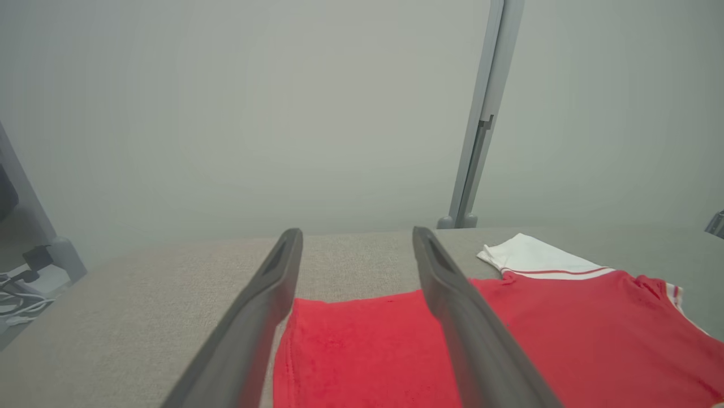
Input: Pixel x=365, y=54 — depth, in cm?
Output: 54.9cm.
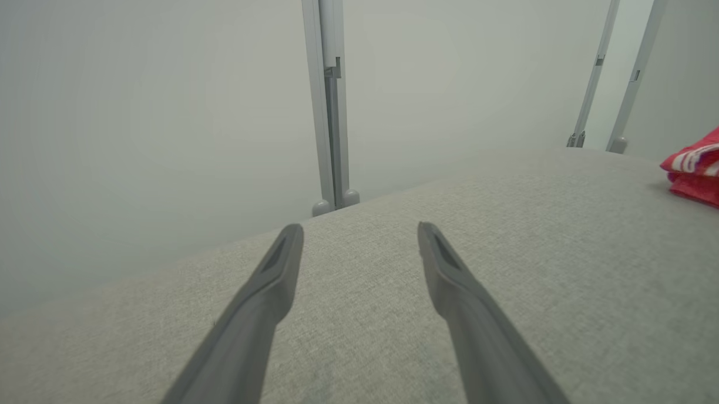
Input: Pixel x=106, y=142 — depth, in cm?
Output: 37.1cm.
